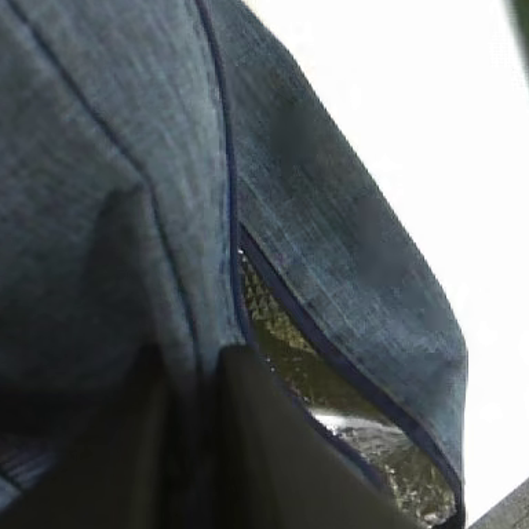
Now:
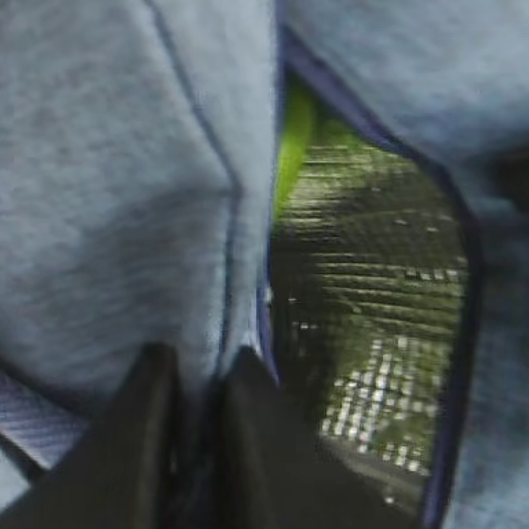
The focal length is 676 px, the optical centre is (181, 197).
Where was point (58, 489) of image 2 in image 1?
on the gripper
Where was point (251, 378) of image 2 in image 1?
on the gripper
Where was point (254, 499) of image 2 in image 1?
on the gripper
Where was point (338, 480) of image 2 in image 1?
on the gripper
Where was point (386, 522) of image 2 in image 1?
on the gripper
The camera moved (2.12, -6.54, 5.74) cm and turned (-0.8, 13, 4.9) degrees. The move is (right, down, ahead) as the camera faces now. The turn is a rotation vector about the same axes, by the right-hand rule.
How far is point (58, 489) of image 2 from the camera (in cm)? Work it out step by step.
Same point in image 1: it moves with the camera, so can't triangulate
Depth ≈ 7.3 cm
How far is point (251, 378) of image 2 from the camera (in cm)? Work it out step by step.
Same point in image 1: it moves with the camera, so can't triangulate
Depth ≈ 10.3 cm
